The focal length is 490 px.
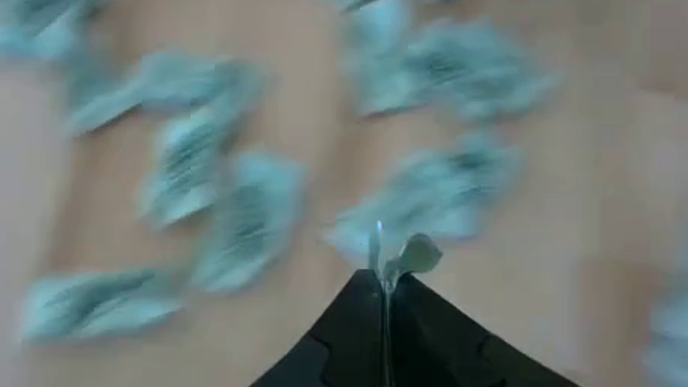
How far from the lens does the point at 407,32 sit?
0.25m

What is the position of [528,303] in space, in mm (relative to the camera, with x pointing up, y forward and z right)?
(-46, 203, 77)

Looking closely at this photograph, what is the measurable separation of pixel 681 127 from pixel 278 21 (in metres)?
0.21

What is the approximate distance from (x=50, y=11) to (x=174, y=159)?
0.09 meters

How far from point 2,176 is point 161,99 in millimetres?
71

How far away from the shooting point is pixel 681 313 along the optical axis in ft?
0.68

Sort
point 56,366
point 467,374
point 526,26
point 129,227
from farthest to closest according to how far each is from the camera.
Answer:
point 526,26, point 129,227, point 56,366, point 467,374

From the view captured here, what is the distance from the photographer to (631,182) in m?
0.23

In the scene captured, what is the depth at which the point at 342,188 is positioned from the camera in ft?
0.70

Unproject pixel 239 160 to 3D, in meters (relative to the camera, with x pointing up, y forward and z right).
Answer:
(0.014, 0.211, -0.045)

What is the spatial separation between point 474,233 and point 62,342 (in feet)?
0.55

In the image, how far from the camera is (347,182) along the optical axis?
8.42 inches

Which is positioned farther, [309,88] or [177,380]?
[309,88]

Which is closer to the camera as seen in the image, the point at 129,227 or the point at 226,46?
the point at 129,227

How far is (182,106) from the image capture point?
21.7cm

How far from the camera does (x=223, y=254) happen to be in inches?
7.59

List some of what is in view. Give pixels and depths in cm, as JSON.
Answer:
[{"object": "packets", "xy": [200, 203], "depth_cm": 19.2}]

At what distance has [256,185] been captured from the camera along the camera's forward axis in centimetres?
20.3
